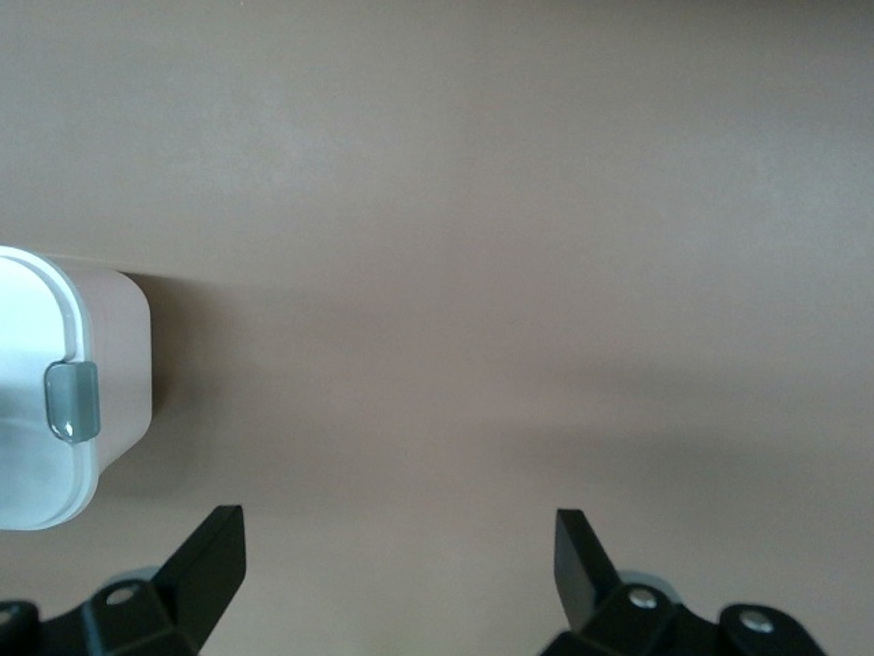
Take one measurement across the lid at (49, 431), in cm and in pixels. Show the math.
True size ≈ 21.6 cm
Edges: (49, 261), (49, 525)
Size in the image = 525 − 261 = 264 px
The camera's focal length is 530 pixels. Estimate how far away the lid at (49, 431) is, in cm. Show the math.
Depth = focal length × true size ÷ size in the image = 530 × 21.6 ÷ 264 = 43.4 cm
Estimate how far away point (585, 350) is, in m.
0.551
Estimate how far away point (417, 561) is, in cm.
60.2
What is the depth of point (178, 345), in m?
0.570
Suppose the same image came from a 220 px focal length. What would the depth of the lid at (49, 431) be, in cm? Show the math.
Depth = focal length × true size ÷ size in the image = 220 × 21.6 ÷ 264 = 18.0 cm
